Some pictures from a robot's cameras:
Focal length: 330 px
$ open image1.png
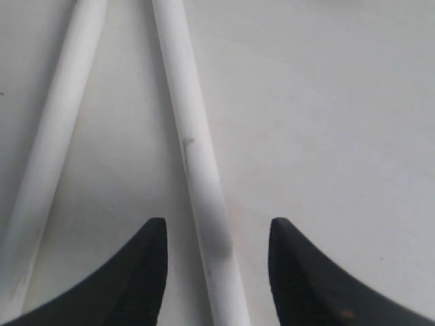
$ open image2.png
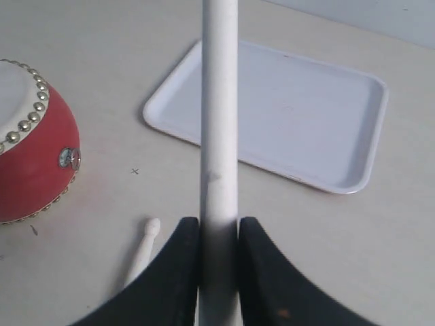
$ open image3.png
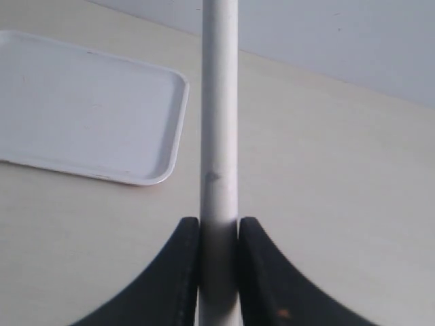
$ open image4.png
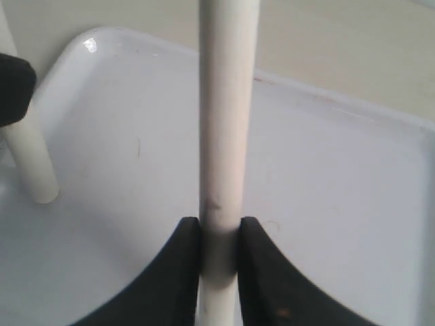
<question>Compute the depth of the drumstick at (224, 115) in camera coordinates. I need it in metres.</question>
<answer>About 0.087 metres.</answer>
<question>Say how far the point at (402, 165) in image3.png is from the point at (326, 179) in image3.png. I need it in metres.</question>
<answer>0.135 metres or so.</answer>
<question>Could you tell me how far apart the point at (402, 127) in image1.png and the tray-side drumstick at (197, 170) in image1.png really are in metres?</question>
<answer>approx 0.093 metres</answer>
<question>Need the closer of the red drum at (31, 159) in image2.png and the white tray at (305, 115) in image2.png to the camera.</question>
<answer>That's the red drum.</answer>
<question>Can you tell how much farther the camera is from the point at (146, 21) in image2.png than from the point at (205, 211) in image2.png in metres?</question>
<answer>Looks like 0.453 metres.</answer>
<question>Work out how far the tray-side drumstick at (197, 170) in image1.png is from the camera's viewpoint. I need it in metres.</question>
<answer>Roughly 0.152 metres from the viewpoint.</answer>
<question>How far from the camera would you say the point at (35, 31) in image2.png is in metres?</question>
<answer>0.545 metres.</answer>
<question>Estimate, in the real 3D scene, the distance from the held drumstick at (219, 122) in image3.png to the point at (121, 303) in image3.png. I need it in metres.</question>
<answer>It comes to 0.059 metres.</answer>
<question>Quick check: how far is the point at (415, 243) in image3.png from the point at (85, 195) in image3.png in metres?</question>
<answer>That's roughly 0.368 metres.</answer>
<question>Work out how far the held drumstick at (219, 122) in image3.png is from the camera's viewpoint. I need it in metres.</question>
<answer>The held drumstick at (219, 122) in image3.png sits about 0.106 metres away.</answer>
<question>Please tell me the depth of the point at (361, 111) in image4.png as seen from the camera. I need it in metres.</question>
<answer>It's roughly 0.227 metres from the lens.</answer>
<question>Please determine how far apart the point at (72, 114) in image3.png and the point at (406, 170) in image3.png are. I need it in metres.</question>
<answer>0.443 metres</answer>
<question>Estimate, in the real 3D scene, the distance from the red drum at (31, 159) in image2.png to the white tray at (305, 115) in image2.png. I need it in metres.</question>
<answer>The distance is about 0.299 metres.</answer>
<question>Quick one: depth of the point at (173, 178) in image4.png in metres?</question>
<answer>0.202 metres.</answer>
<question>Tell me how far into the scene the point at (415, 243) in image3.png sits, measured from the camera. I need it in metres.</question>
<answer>Around 0.388 metres.</answer>
